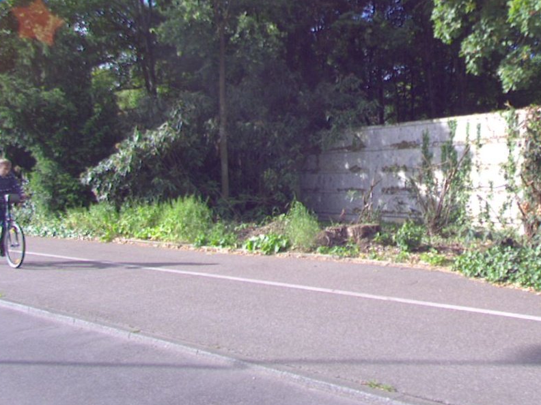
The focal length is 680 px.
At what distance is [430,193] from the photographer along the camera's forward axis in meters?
13.8

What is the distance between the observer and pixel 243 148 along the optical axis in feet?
68.4

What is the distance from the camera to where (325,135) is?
65.1 ft

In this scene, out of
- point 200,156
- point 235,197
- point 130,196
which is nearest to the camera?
point 130,196

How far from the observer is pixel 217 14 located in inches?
845

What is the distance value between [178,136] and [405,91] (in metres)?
27.7

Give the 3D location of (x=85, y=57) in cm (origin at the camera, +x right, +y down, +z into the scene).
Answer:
(-486, -379, 1872)

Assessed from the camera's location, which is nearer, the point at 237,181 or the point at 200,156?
the point at 237,181

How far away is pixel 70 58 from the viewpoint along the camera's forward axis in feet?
60.0

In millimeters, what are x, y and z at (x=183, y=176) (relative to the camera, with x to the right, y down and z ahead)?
(-1758, -539, 14414)

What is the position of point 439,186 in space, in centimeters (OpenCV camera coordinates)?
(357, -33, 1400)

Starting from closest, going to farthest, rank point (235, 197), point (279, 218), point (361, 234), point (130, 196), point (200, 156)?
point (361, 234)
point (279, 218)
point (130, 196)
point (235, 197)
point (200, 156)

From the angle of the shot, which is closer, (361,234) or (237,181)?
(361,234)

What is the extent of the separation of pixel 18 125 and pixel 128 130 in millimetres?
4446

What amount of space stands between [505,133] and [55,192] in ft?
36.6

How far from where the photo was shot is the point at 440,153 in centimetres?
1581

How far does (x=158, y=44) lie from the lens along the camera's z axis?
25.8 m

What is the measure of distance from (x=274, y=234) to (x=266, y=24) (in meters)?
8.81

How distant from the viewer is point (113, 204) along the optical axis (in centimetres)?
1542

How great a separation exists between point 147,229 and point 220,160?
9.35m

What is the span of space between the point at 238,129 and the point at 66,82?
177 inches

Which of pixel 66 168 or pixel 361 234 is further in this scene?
pixel 66 168

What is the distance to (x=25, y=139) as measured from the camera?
72.3ft
